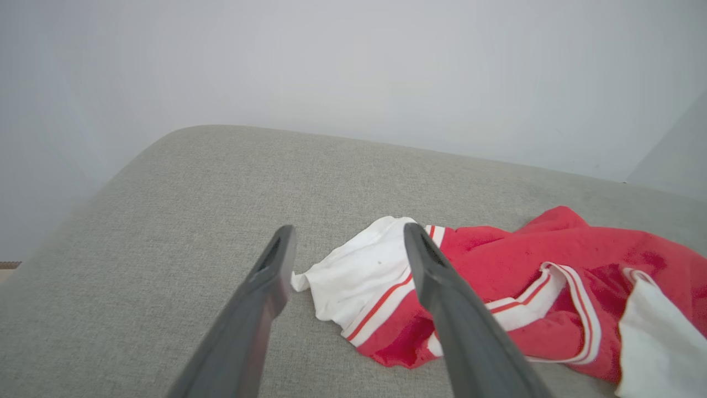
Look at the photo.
Of the spot at (611, 287) and the spot at (278, 280), nearest the camera position is the spot at (278, 280).
In this image, the depth of the spot at (64, 34) is roughly 50 cm.
Looking at the spot at (193, 168) and the spot at (624, 349), the one further back is the spot at (193, 168).
The straight-line distance between the spot at (215, 219) and the spot at (278, 280) is 23 cm.
Measured from the camera, the farther of the spot at (552, 56) and the spot at (215, 219) is the spot at (552, 56).
The straight-line distance between the spot at (64, 34) and the spot at (193, 168) is 49 cm.
